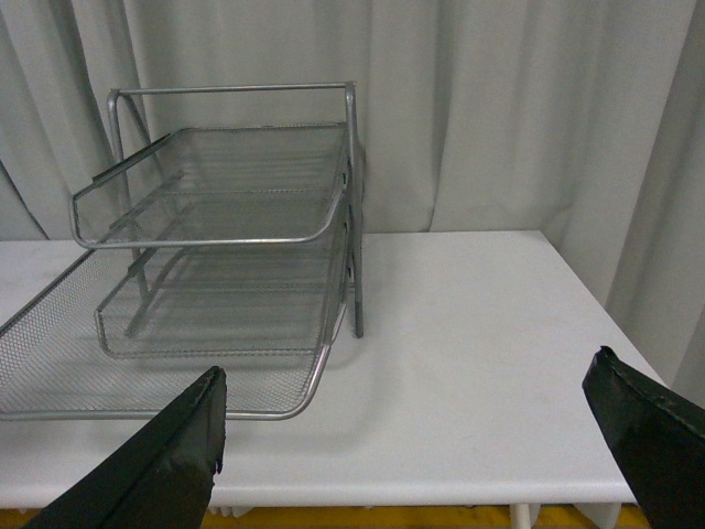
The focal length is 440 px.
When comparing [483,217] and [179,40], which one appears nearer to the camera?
[179,40]

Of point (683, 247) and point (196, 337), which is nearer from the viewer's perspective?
point (196, 337)

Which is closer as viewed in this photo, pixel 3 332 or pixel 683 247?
pixel 3 332

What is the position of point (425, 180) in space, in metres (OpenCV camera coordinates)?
(0.117, -0.145, 0.709)

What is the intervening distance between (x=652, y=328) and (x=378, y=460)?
2.080 feet

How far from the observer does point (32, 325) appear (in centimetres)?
35.0

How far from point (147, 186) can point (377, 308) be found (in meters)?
0.34

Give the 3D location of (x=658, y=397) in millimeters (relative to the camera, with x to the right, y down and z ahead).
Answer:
(56, 23, 80)

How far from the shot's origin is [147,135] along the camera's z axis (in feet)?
2.15

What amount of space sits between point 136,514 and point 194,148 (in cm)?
67.3

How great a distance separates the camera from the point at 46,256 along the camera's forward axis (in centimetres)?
72.4

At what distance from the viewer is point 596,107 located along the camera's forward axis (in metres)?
0.64

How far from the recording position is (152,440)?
0.07 m

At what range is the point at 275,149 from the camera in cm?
65.4

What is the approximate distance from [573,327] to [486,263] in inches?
6.66

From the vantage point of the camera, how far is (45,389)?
0.33 meters

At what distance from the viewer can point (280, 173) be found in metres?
0.67
